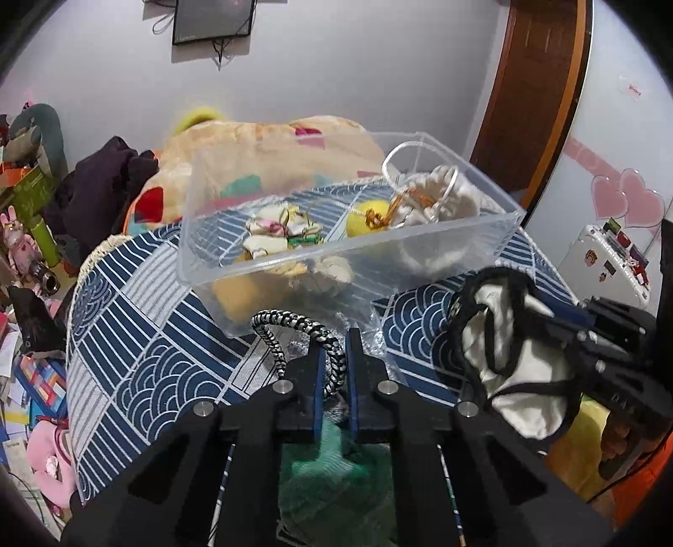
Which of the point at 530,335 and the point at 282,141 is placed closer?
the point at 530,335

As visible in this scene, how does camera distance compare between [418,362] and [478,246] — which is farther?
[478,246]

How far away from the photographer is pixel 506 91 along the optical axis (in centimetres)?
134.6

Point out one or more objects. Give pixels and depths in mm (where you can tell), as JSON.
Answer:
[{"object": "beige patchwork blanket", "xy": [269, 146], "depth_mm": 225}, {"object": "clear plastic bin", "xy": [421, 248]}, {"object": "blue patterned bedspread", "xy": [138, 345], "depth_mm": 149}, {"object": "floral cloth", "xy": [278, 234], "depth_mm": 162}, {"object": "cream drawstring pouch", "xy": [446, 198], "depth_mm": 163}, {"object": "yellow ball", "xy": [357, 221], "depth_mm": 196}]

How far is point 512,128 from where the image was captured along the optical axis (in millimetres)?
1445

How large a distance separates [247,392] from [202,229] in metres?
0.117

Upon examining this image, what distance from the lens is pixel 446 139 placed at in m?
1.820

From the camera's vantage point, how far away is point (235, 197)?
0.829 feet

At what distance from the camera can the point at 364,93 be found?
1.327 meters

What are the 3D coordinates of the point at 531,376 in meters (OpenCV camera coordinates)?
(0.112, 0.060, 0.109)

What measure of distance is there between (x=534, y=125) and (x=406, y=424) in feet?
7.146

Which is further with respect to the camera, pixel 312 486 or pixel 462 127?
pixel 462 127

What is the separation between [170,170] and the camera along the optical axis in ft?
1.602

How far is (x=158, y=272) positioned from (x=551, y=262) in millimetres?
1481

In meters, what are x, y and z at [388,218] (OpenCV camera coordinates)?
(0.037, -0.038, 0.178)

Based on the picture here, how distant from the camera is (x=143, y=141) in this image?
0.973 meters

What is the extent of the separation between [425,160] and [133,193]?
602mm

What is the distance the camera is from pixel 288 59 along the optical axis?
1014mm
